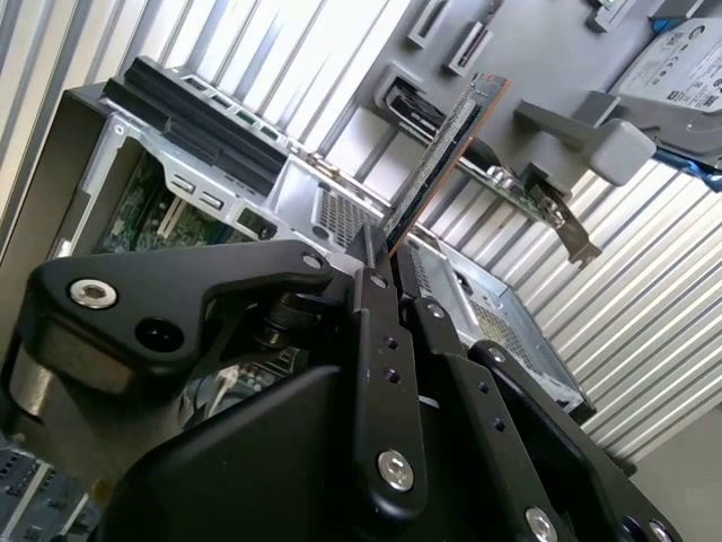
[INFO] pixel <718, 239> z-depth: 43.3 cm
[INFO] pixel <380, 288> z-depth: 11.7 cm
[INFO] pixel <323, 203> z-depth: 28.8 cm
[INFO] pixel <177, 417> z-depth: 6.9 cm
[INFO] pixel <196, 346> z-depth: 6.9 cm
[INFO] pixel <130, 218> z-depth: 38.4 cm
